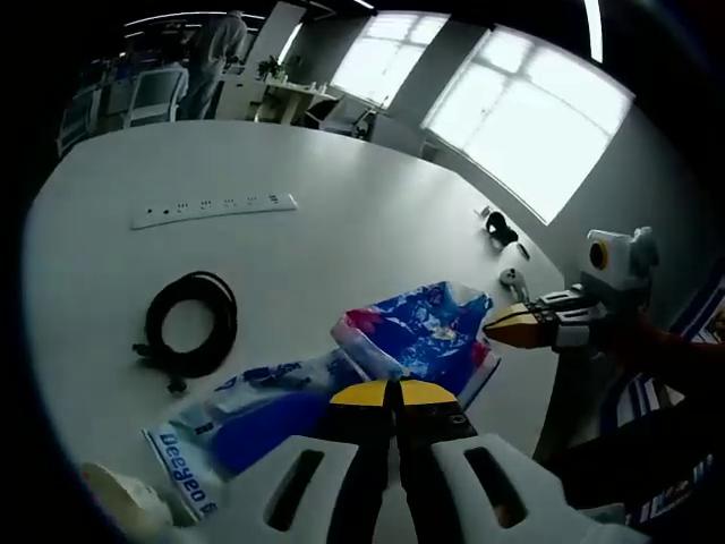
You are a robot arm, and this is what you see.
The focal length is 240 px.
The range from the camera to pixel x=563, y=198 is 62.1 inches.
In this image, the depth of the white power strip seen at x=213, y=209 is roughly 11.4 inches.
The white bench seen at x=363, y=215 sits 18.8 inches from the camera.
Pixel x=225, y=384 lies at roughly 6.1 inches from the camera.
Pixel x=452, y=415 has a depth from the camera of 3.0 inches.
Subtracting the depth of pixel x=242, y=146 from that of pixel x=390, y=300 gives -11.4 inches.
